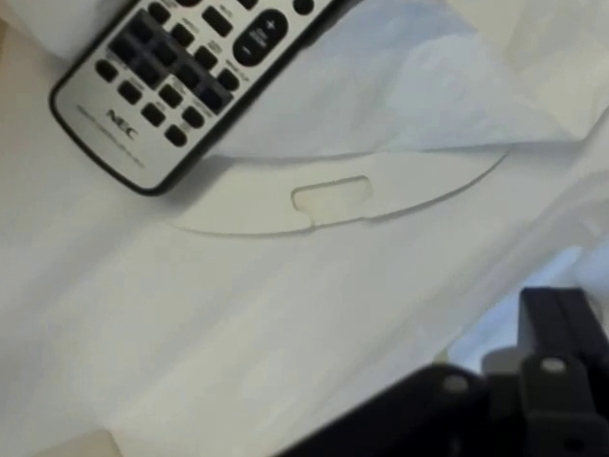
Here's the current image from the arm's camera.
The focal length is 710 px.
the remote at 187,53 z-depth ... 24.9 centimeters
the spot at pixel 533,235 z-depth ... 26.6 centimeters
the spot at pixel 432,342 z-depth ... 27.7 centimeters
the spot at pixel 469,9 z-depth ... 24.6 centimeters
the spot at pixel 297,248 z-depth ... 27.7 centimeters
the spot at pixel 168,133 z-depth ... 25.3 centimeters
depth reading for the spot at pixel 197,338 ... 28.7 centimeters
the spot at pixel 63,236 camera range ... 28.7 centimeters
